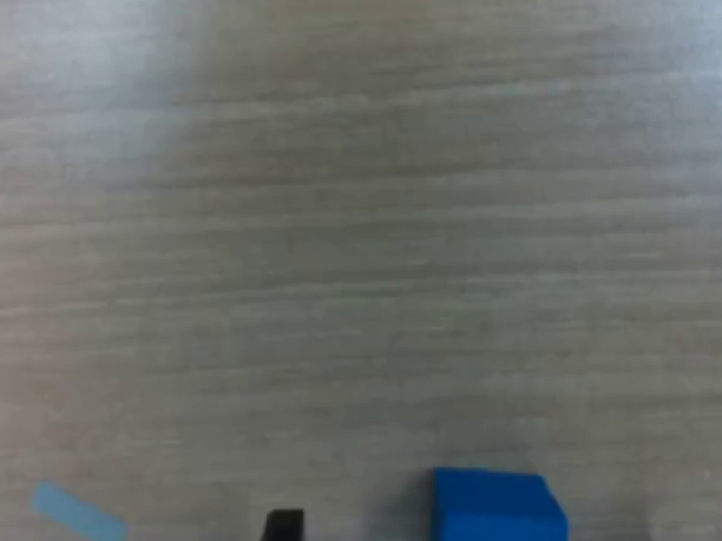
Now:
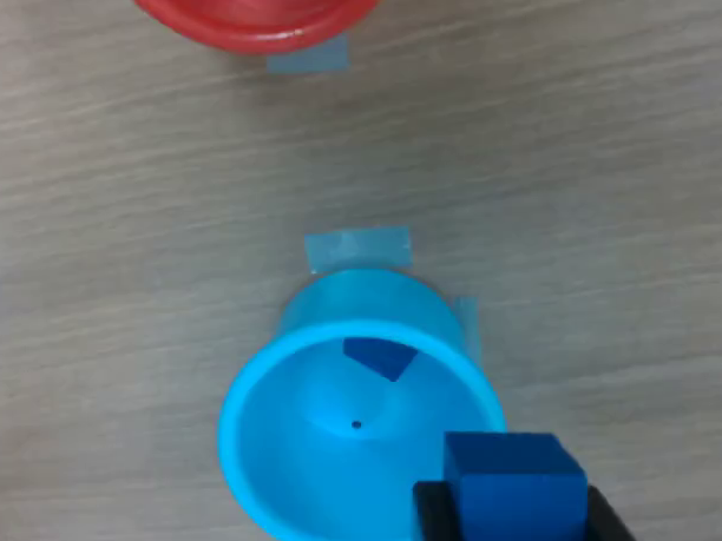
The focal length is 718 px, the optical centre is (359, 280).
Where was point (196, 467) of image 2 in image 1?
out of view
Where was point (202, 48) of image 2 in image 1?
out of view
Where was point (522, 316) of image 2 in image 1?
out of view
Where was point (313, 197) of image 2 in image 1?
out of view
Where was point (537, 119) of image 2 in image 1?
out of view
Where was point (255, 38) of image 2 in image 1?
out of view
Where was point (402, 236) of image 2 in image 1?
out of view
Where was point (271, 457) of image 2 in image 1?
out of view
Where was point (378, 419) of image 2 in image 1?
out of view
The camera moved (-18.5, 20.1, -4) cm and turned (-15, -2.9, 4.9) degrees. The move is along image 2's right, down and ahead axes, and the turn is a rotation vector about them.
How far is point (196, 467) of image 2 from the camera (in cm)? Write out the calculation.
In image 1: out of view, so can't triangulate
Estimated depth ≈ 34.6 cm
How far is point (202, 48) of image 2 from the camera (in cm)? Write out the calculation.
In image 1: out of view, so can't triangulate
Estimated depth ≈ 27.5 cm
